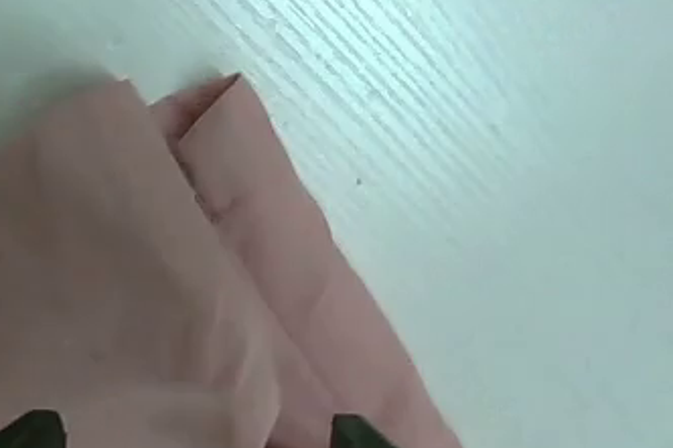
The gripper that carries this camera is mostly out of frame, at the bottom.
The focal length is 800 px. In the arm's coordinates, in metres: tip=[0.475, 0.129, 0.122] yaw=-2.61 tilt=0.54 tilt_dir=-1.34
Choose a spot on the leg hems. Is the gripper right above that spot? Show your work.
Leg hems: at (197, 234)
Going straight down, the gripper lands at: (145, 272)
Offset right in the image ≈ 0.016 m
Offset up in the image ≈ 0.011 m
Image right, in the arm's axes = (cos(yaw), sin(yaw)) = (cos(-2.61), sin(-2.61)) = (-0.862, -0.507)
Image up, in the arm's axes = (-sin(yaw), cos(yaw)) = (0.507, -0.862)
Move = offset right × image right + offset up × image up = 0.016 × (-0.862, -0.507) + 0.011 × (0.507, -0.862) = (-0.008, -0.018) m
Goal = tip + move = (0.475, 0.129) + (-0.008, -0.018) = (0.467, 0.111) m
Length of the move = √((-0.008)² + (-0.018)²) = 0.01970 m
Lined up (within 0.02 m)? 0.01970 < 0.02, so yes
